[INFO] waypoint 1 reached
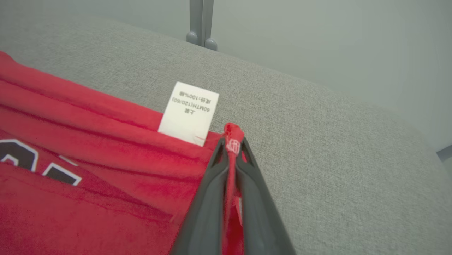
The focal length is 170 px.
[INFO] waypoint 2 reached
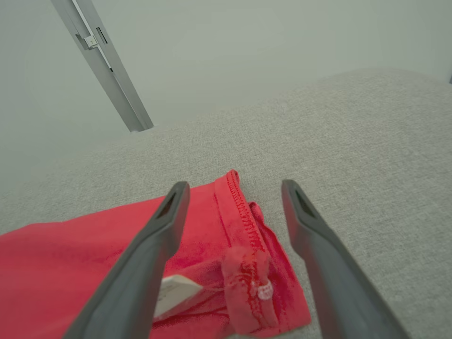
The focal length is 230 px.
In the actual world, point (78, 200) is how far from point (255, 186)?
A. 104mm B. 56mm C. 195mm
C. 195mm
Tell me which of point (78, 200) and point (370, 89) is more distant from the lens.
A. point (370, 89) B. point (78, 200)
A. point (370, 89)
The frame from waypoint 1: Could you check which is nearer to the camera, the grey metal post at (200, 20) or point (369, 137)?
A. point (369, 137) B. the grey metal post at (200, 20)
A. point (369, 137)
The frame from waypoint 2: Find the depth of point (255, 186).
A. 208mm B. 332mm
A. 208mm
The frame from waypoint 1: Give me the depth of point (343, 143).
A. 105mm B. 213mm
B. 213mm
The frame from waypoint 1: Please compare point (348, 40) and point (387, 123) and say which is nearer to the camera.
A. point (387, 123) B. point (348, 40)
A. point (387, 123)
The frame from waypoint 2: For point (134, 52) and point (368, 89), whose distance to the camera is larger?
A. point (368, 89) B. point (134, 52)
B. point (134, 52)
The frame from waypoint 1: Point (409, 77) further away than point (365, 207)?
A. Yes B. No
A. Yes
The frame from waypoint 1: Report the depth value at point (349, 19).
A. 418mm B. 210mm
A. 418mm
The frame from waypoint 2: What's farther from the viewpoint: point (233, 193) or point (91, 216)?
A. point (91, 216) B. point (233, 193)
A. point (91, 216)
